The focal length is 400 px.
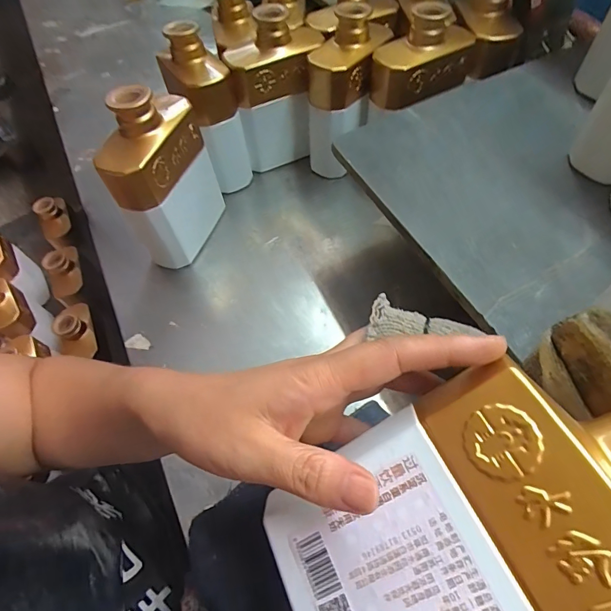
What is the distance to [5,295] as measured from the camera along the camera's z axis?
662 mm

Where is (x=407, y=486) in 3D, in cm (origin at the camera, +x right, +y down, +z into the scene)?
(4.2, 7.4, 16.6)

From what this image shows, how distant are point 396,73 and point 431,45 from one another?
0.153 ft

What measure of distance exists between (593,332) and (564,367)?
0.026m

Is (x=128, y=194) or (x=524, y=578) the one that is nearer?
(x=524, y=578)

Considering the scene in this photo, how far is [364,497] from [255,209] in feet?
1.367

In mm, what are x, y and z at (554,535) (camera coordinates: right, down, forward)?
(85, 78, 137)

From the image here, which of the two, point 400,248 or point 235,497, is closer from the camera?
point 235,497

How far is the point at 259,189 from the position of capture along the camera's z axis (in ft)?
1.745

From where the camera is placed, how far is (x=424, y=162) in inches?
13.88

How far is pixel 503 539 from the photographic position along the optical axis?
146 millimetres

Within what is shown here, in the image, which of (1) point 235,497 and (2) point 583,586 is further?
(1) point 235,497

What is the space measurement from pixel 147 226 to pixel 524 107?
37.2 cm

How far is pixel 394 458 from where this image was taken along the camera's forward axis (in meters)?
0.172

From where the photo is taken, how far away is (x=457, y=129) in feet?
1.172

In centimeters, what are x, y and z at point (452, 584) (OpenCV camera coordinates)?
(5.4, 10.2, 14.8)

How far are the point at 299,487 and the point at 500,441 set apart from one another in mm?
79

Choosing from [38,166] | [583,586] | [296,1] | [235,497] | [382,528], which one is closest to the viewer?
[583,586]

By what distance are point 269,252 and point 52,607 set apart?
0.352 meters

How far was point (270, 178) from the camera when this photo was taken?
0.538 meters

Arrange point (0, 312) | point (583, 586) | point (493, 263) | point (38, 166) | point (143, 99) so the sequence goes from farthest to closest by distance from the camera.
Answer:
point (38, 166), point (0, 312), point (143, 99), point (493, 263), point (583, 586)

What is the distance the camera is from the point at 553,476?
5.61 inches

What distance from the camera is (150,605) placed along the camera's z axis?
272mm
